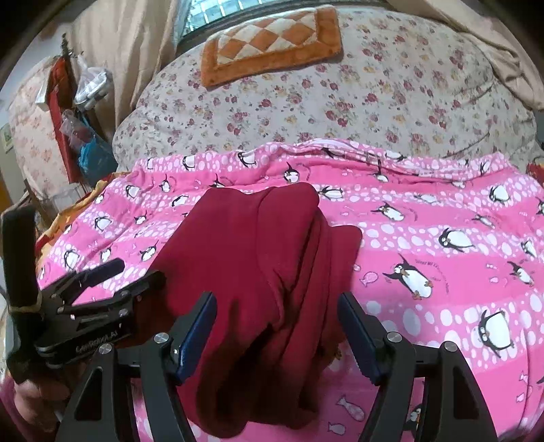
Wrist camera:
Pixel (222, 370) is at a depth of 10 cm.
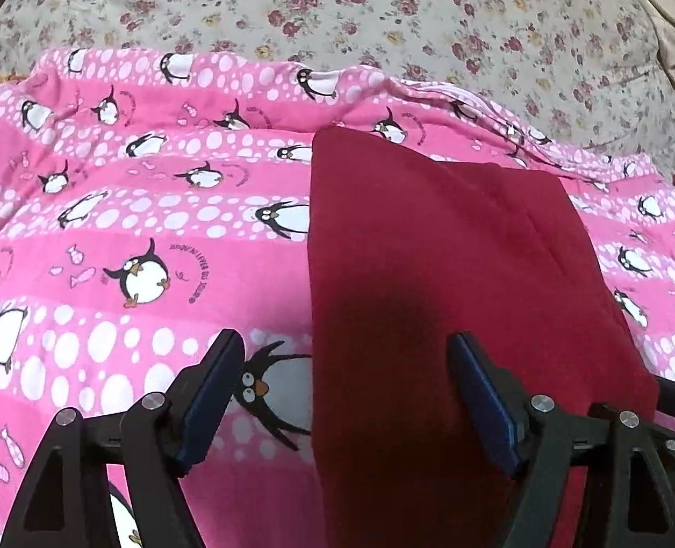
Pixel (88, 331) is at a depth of 15 cm.
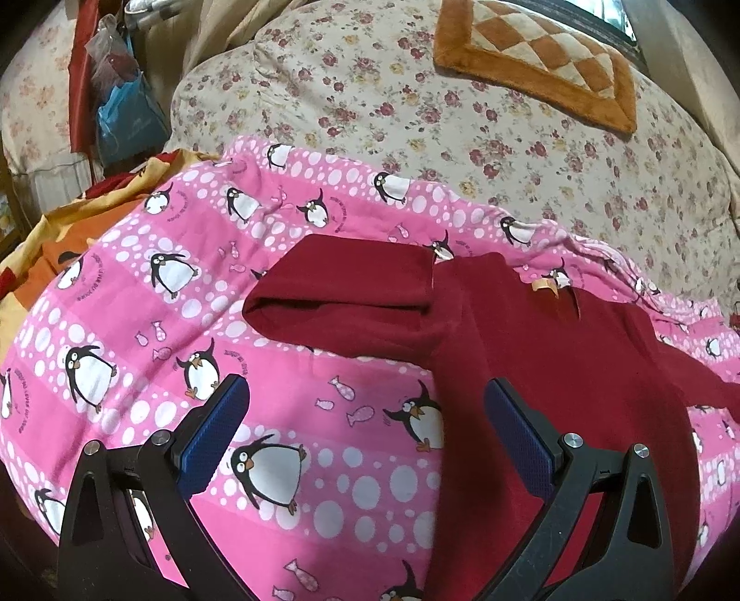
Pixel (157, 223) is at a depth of 25 cm.
